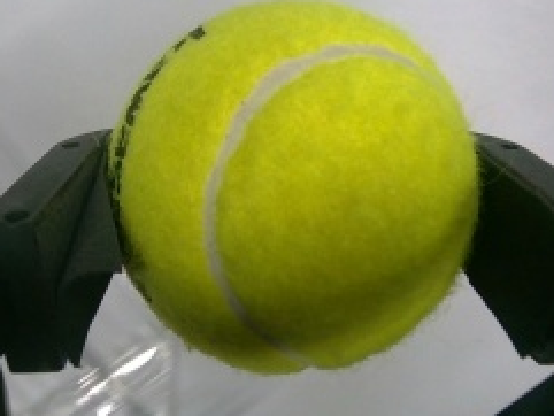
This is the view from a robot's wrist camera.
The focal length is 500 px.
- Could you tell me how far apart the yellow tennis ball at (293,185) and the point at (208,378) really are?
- 18.7 centimetres
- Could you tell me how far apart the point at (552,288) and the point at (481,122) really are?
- 17.4 centimetres
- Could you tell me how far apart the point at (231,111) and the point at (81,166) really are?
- 3.2 centimetres
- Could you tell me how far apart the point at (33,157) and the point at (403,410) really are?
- 21.5 centimetres
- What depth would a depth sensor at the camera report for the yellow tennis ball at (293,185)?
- 7.6 centimetres
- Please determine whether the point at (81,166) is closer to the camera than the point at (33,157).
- yes
